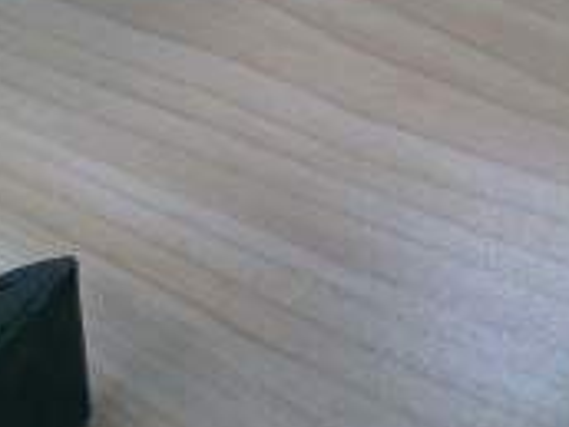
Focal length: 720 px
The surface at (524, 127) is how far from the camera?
I'd estimate 0.123 metres.
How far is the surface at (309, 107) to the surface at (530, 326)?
Best guess: 0.052 metres.
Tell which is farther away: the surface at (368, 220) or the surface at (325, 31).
It's the surface at (325, 31).
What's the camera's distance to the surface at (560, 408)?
It's about 0.098 metres away.
